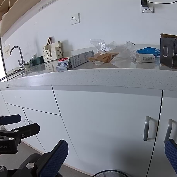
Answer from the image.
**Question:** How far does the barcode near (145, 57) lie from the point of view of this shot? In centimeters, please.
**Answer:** 31.9 cm

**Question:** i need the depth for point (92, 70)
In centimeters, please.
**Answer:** 33.6 cm

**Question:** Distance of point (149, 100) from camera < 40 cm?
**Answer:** yep

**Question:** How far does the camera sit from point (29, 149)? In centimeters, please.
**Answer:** 109.6 cm

